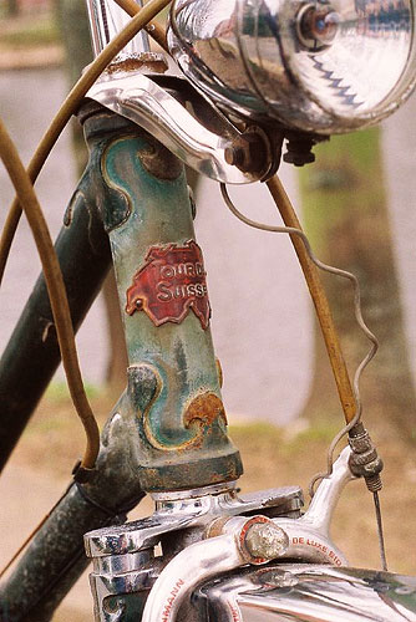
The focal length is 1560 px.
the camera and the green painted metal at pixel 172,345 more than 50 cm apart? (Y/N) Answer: Y
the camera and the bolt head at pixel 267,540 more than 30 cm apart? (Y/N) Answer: Y
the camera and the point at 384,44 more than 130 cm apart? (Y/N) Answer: N
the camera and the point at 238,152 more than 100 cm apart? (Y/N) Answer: N
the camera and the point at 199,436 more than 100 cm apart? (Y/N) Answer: N
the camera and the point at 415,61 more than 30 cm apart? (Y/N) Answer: Y
